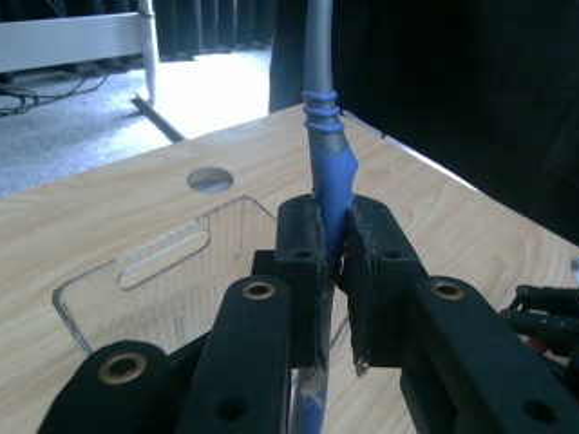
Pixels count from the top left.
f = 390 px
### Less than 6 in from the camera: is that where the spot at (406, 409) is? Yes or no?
No.

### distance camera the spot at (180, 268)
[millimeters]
The depth is 212 mm.

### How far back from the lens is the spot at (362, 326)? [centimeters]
The camera is 8.1 cm from the spot at (362, 326).

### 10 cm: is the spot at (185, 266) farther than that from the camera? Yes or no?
Yes.

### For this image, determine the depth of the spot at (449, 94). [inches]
Approximately 49.9 in.

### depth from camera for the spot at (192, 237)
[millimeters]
The depth is 208 mm.

